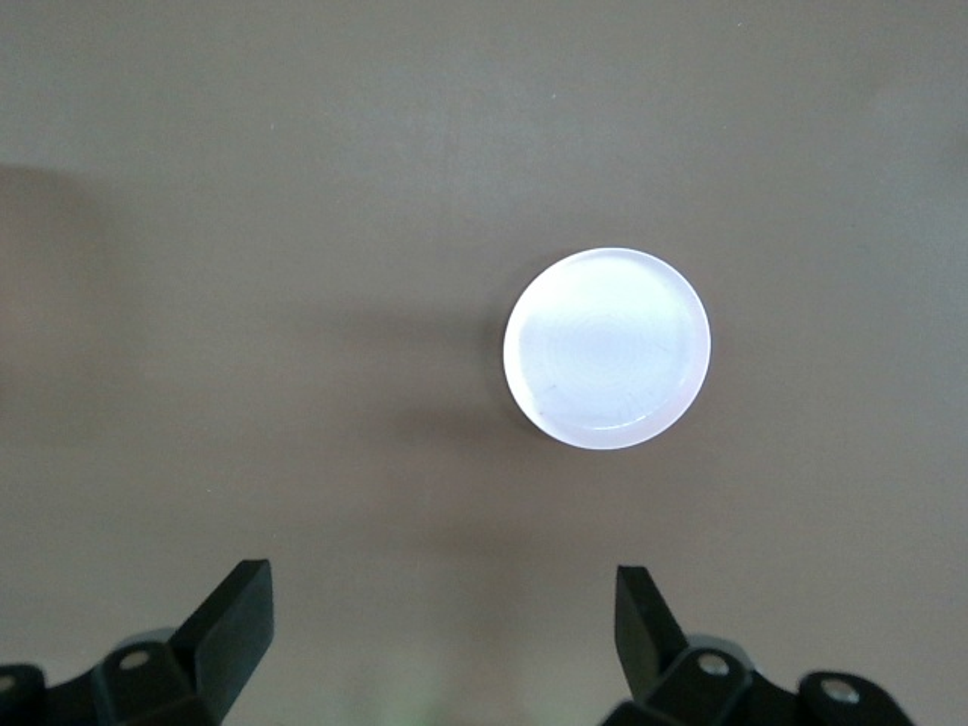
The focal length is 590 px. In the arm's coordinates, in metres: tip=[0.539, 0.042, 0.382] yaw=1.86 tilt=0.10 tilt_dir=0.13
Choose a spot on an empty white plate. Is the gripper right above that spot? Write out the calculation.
Empty white plate: pixel (605, 348)
Going straight down, the gripper lands at: (478, 341)
Offset right in the image ≈ 0.116 m
Offset up in the image ≈ -0.006 m
Image right, in the arm's axes = (cos(yaw), sin(yaw)) = (cos(1.86), sin(1.86)) = (-0.285, 0.958)
Image up, in the arm's axes = (-sin(yaw), cos(yaw)) = (-0.958, -0.285)
Move = offset right × image right + offset up × image up = 0.116 × (-0.285, 0.958) + (-0.006) × (-0.958, -0.285) = (-0.027, 0.113) m
Target = tip + move = (0.539, 0.042) + (-0.027, 0.113) = (0.512, 0.155) m
Length of the move = √((-0.027)² + 0.113²) = 0.116 m
Lined up (within 0.02 m)? 0.116 ≥ 0.02, so no
